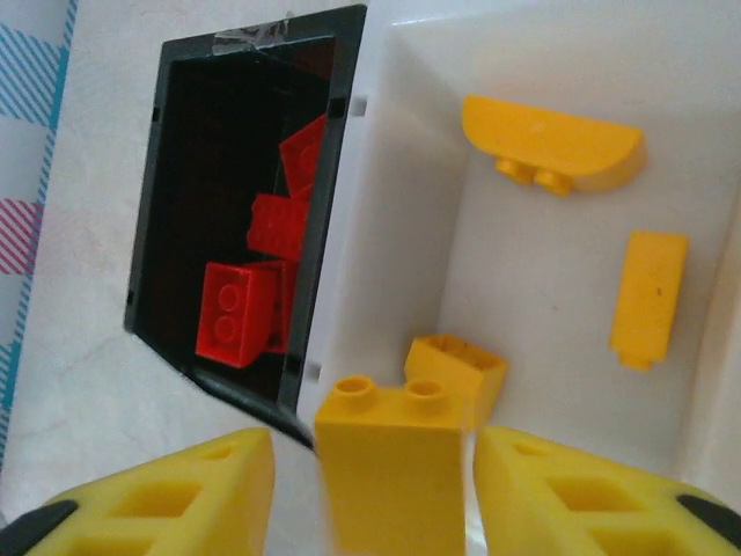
### Assuming grippers parked at each side edge of the image and the closer one picks things up, will the left gripper pick up the black bin at (197, 151)?
yes

### If the robot turns its camera a little to the left, does the black bin at (197, 151) move toward the middle of the view?
yes

